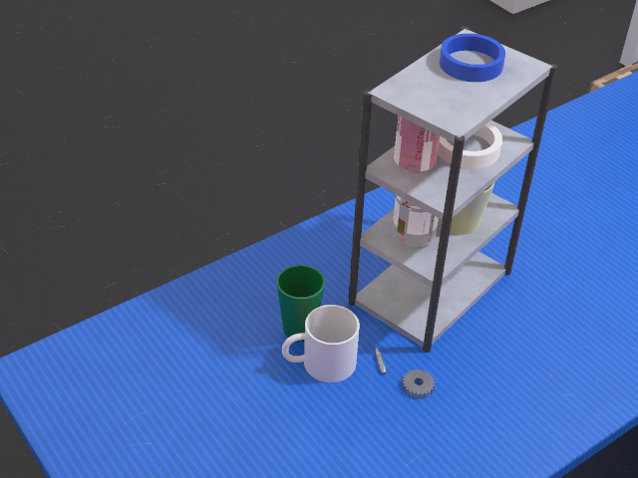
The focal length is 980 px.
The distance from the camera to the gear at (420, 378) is 1.5 m.
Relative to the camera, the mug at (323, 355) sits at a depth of 1.5 m.
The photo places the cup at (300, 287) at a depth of 1.6 m.
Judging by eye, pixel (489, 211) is 1.6 m from the camera.
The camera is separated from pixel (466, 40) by 1.4 m.
